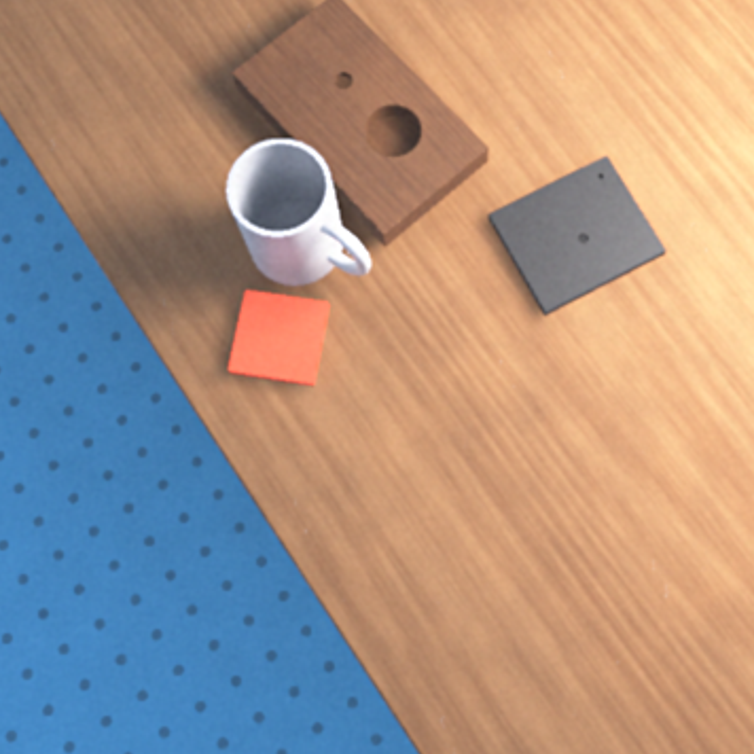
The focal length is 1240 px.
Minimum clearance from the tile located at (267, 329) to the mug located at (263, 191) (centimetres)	1 centimetre
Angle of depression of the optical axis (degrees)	76°
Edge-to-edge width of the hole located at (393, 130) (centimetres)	4 centimetres
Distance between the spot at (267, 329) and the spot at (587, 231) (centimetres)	25 centimetres
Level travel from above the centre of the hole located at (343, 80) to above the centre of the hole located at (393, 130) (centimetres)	6 centimetres
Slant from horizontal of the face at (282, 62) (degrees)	0°
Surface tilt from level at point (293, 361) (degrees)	0°
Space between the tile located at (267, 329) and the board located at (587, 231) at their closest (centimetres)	14 centimetres
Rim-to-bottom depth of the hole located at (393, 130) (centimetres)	2 centimetres
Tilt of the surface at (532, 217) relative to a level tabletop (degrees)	0°
